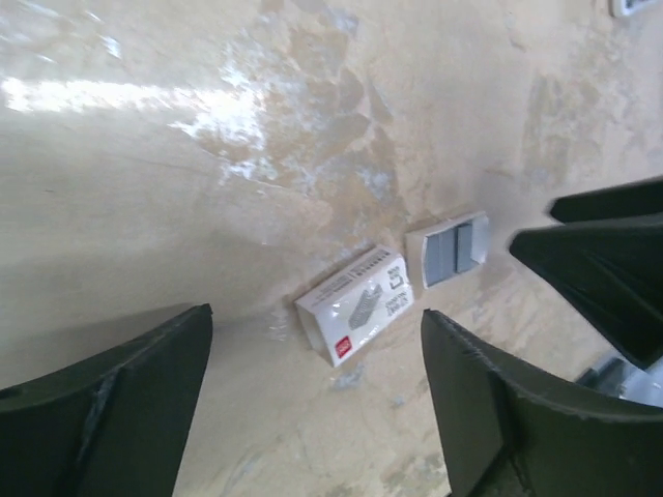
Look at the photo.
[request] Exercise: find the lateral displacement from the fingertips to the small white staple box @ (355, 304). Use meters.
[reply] right 0.016m
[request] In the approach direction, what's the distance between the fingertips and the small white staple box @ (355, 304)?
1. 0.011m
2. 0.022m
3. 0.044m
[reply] 2.
